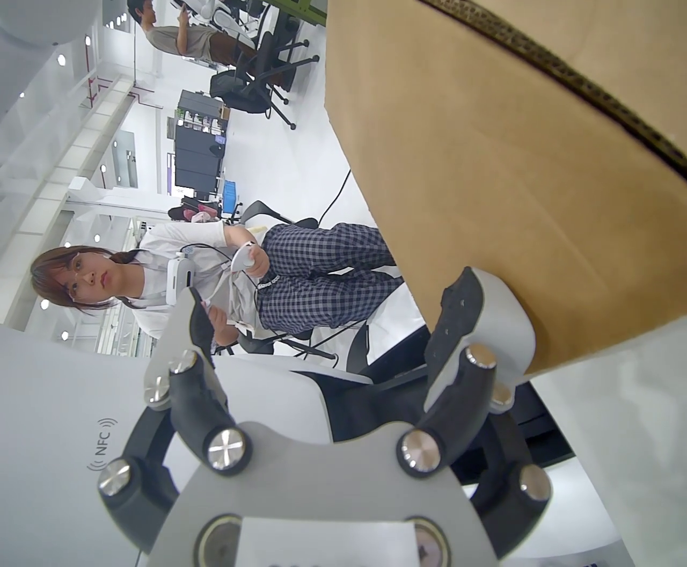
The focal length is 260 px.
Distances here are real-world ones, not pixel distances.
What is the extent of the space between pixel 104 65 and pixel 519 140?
750.8 centimetres

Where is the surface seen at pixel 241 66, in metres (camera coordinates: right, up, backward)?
(-0.750, 1.631, -1.909)

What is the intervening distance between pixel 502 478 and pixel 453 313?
49 millimetres

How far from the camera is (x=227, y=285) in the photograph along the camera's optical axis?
0.884 m

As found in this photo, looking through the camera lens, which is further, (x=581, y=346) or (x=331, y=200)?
(x=331, y=200)

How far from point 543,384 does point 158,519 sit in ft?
0.836

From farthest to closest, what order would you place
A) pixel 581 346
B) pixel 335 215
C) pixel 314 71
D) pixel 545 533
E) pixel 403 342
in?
pixel 314 71
pixel 335 215
pixel 403 342
pixel 545 533
pixel 581 346

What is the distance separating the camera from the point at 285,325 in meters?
0.839

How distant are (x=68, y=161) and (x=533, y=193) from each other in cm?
620.9

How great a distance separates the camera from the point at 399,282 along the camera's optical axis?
777mm

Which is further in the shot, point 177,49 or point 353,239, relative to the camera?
point 177,49

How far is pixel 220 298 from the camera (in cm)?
87.3

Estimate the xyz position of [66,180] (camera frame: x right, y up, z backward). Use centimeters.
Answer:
(-433.8, 151.0, -375.8)

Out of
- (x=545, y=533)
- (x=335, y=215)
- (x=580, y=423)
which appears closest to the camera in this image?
(x=580, y=423)

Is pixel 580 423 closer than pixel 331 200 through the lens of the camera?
Yes

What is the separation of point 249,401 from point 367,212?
3.894 feet

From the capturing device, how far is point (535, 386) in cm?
20.1

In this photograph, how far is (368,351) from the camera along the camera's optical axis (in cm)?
77.4

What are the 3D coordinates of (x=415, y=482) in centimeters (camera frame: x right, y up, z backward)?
(1.7, -4.4, -5.1)

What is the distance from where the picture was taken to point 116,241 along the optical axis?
14.652 feet

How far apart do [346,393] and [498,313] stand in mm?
566

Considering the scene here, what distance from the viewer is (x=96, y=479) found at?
0.165 metres

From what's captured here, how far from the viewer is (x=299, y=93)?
85.74 inches
